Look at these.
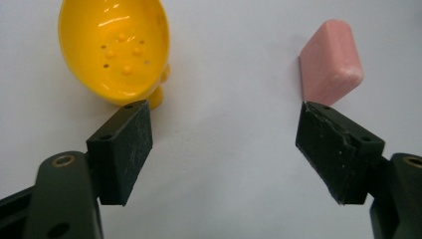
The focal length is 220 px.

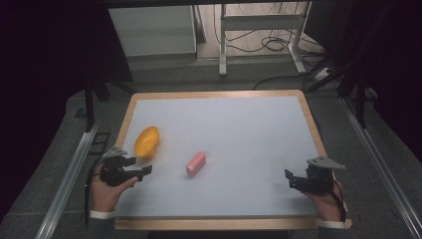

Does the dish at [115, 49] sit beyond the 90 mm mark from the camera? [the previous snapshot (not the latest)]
Yes.

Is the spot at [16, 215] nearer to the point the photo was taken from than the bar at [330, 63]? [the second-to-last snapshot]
Yes.

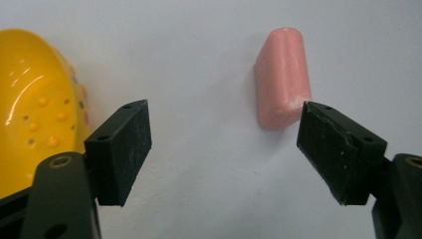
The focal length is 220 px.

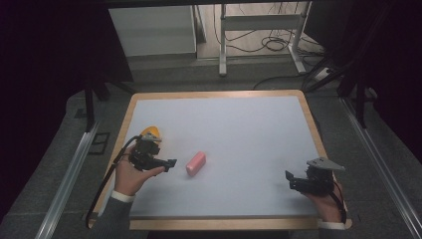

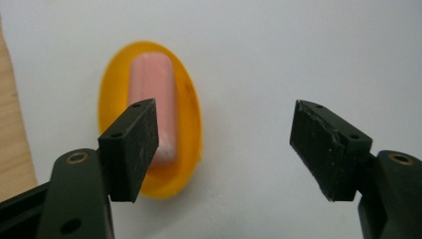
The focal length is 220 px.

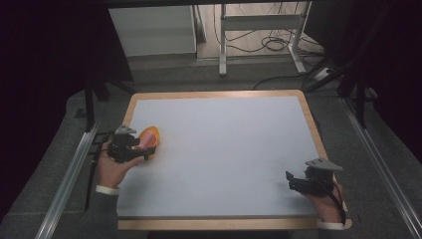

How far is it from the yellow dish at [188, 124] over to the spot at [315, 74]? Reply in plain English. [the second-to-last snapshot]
Measured point to point, the yellow dish at [188, 124] and the spot at [315, 74] are 174 mm apart.

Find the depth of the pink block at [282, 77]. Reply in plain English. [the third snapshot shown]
The pink block at [282, 77] lies at roughly 165 mm from the camera.

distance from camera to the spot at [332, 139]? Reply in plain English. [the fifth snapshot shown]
The camera is separated from the spot at [332, 139] by 78 mm.

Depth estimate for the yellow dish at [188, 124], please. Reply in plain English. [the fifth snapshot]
The camera's distance to the yellow dish at [188, 124] comes out to 162 mm.

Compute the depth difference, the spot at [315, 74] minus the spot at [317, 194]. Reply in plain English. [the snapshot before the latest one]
Along the depth axis, the spot at [315, 74] lies beyond the spot at [317, 194] by 59 mm.

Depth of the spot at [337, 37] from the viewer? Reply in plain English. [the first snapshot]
The estimated depth of the spot at [337, 37] from the camera is 200 mm.

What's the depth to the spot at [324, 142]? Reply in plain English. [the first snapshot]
The spot at [324, 142] is at a depth of 88 mm.

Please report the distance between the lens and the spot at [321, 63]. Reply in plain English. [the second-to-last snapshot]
The z-distance from the camera to the spot at [321, 63] is 258 mm.

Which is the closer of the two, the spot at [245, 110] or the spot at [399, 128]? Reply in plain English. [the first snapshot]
Of the spot at [245, 110] and the spot at [399, 128], the camera is closer to the spot at [245, 110].

